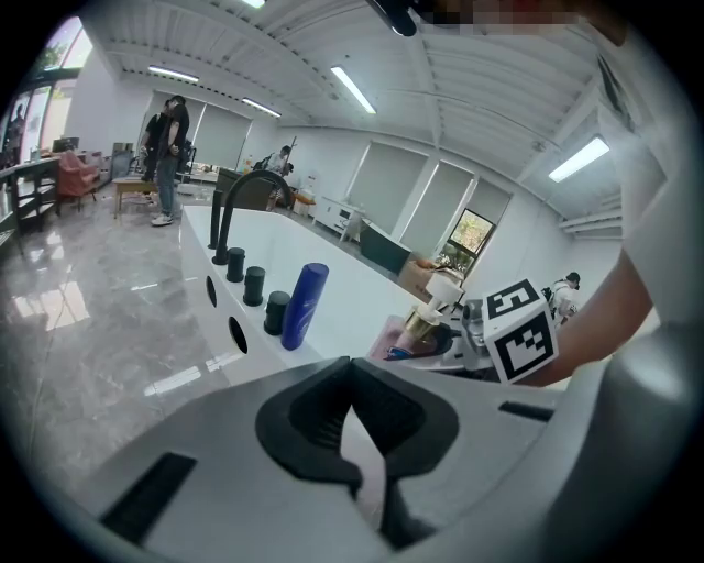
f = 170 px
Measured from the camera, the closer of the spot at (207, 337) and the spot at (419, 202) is the spot at (207, 337).
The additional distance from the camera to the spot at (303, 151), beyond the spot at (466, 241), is 1.21 meters.
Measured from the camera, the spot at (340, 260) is 1.05 meters away.
